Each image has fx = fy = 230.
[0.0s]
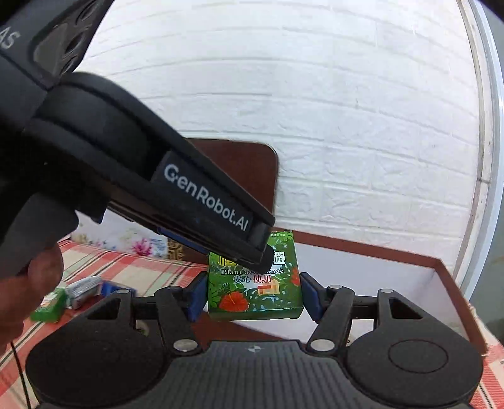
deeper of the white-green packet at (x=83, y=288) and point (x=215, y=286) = the white-green packet at (x=83, y=288)
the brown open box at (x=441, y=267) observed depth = 24 cm
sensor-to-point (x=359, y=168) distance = 40 cm
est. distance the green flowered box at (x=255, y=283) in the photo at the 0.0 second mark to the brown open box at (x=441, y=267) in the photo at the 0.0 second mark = 28 cm
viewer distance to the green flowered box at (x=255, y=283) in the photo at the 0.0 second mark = 12 cm
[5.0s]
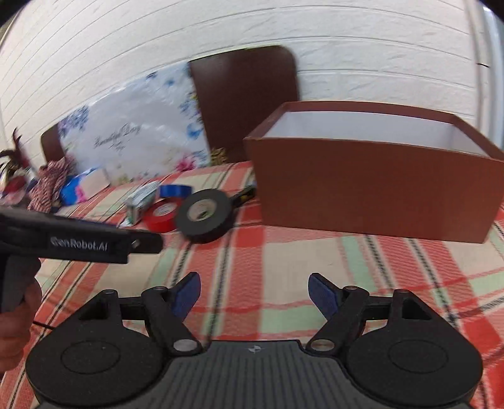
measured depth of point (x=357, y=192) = 20 cm
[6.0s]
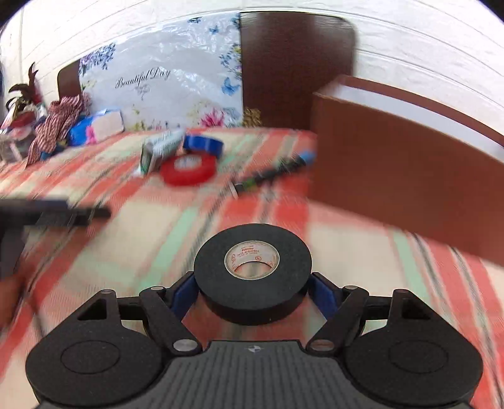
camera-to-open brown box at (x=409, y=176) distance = 15 cm
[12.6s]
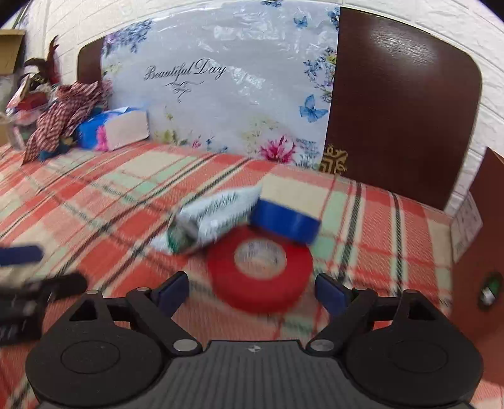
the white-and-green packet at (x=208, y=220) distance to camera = 14 cm
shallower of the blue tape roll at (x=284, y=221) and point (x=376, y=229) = the blue tape roll at (x=284, y=221)
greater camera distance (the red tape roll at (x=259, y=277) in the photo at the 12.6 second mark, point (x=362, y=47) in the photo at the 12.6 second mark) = point (x=362, y=47) in the photo at the 12.6 second mark
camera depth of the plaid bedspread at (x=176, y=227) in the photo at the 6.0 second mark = 20 cm
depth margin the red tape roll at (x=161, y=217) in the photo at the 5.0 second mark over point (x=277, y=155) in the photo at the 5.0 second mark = 10 cm
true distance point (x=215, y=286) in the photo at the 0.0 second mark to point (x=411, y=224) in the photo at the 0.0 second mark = 46 cm
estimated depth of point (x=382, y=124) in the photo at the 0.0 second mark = 37 cm
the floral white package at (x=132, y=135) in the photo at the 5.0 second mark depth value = 48 cm
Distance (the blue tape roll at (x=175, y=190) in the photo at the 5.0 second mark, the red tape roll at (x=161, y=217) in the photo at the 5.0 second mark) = 5 cm
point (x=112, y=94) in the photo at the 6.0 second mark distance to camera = 44 cm
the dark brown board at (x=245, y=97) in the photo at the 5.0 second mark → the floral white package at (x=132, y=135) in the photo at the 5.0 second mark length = 29 cm
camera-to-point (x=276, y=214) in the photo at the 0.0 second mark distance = 44 cm
